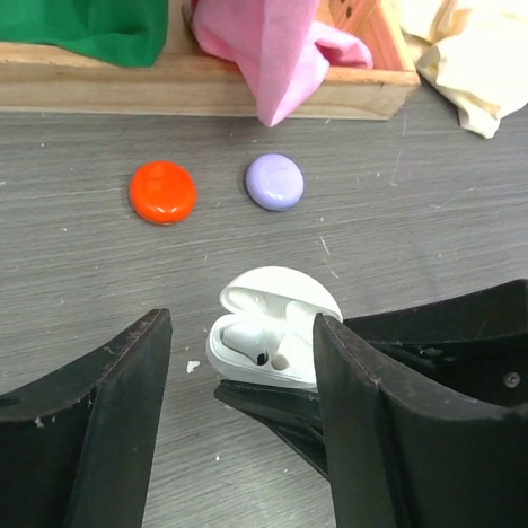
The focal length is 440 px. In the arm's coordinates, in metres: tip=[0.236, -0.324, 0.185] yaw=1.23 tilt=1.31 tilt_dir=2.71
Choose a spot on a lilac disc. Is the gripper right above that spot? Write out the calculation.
Lilac disc: pixel (274, 179)
Going straight down, the gripper lands at: (156, 391)
Gap right in the picture ≈ 0.076 m
Gap up in the picture ≈ 0.167 m
Picture right, in the arm's axes = (cos(yaw), sin(yaw)) = (cos(1.23), sin(1.23)) = (0.334, 0.942)
Picture up, in the arm's axes = (-sin(yaw), cos(yaw)) = (-0.942, 0.334)
Move = gap right · picture right + gap up · picture up = 0.076 · (0.334, 0.942) + 0.167 · (-0.942, 0.334) = (-0.132, 0.127) m
New position = tip + move = (0.236, -0.324) + (-0.132, 0.127) = (0.104, -0.197) m
Length of the move = √((-0.132)² + 0.127²) = 0.183 m
Lined up (within 0.02 m)? 0.183 ≥ 0.02, so no
